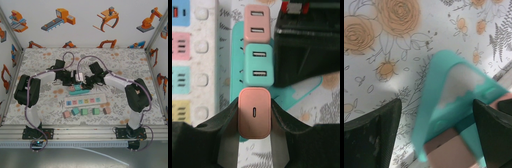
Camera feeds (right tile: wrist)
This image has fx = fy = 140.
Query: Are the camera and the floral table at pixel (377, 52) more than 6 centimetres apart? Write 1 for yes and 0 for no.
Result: 1
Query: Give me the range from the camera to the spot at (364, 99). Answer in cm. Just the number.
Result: 13
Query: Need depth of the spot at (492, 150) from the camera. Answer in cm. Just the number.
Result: 9
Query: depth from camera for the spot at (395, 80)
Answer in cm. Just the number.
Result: 14
